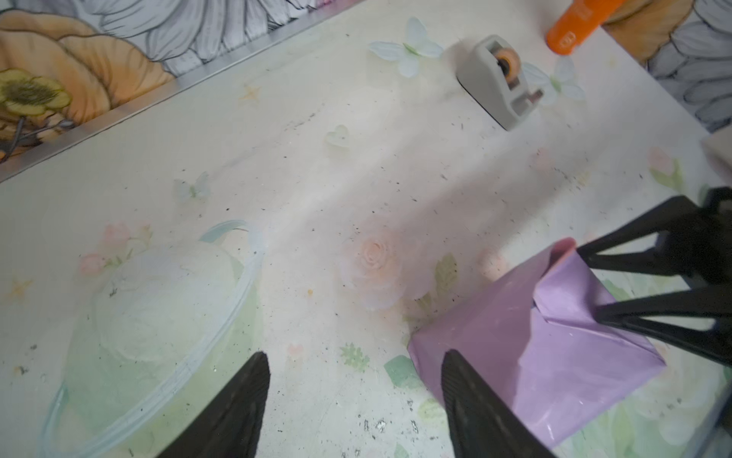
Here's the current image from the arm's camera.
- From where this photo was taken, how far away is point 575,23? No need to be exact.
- The camera is 391 millimetres from point 575,23.
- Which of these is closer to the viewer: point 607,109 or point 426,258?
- Point 426,258, it seems.
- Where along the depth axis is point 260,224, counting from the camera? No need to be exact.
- The depth is 316 millimetres.
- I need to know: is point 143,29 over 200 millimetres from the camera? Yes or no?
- Yes.
